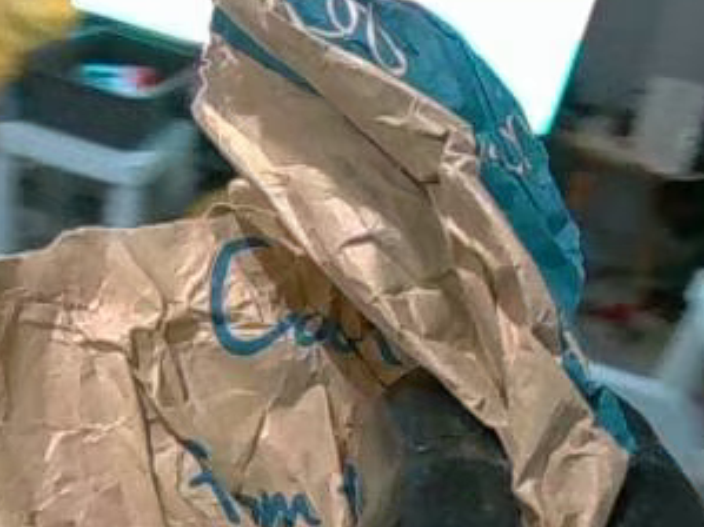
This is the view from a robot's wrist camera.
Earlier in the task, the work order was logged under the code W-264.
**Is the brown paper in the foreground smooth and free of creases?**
No, it is heavily wrinkled.

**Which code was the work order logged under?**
W-264

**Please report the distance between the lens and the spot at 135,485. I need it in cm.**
The depth is 11.9 cm.

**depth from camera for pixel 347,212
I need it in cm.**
Close to 9.8 cm.

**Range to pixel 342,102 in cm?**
It's about 9.7 cm away.

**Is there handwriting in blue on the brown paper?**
Yes, there is.

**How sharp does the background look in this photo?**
The background is blurry, with its objects soft and hard to make out.

